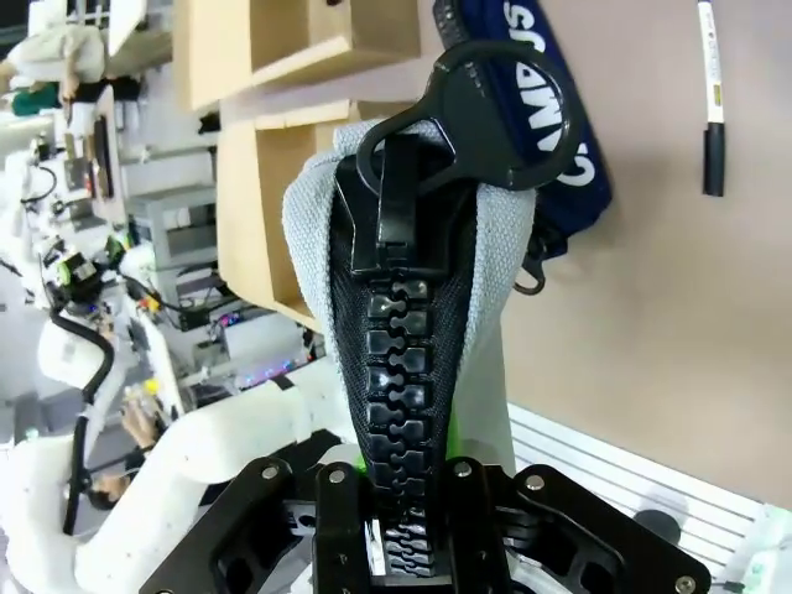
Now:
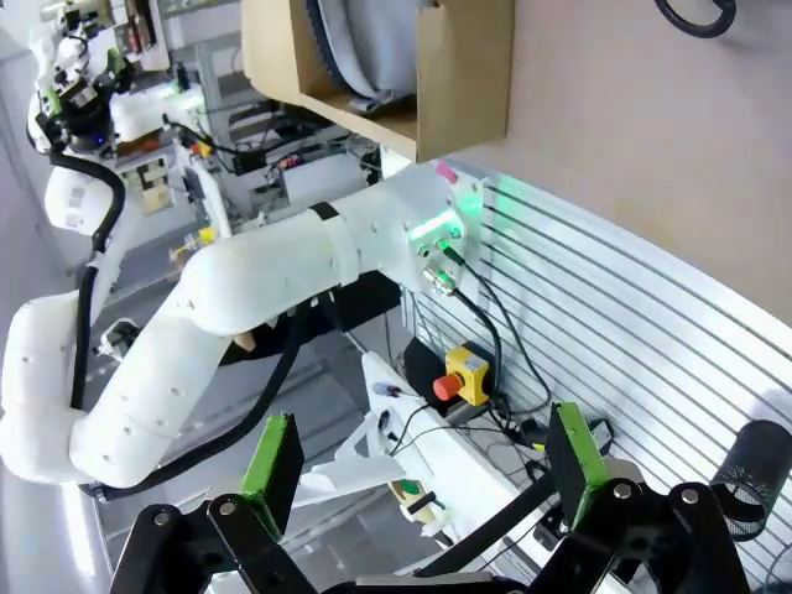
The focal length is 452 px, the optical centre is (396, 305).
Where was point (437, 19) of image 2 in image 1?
hidden
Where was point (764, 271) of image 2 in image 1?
[591, 414]
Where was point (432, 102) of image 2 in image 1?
hidden
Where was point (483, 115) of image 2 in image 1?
hidden
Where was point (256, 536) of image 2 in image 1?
on the gripper
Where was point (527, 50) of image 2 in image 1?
hidden
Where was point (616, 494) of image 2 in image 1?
on the gripper
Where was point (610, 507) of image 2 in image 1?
on the gripper
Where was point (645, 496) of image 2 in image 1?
on the gripper
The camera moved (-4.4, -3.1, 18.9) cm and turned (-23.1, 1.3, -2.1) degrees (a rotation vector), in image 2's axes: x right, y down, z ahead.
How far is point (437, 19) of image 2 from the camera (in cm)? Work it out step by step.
In image 1: hidden, so can't triangulate
Depth ~ 20.3 cm
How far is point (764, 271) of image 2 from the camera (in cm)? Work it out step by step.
In image 1: (591, 414)
Lens distortion: too large to triangulate
Depth ~ 19.6 cm
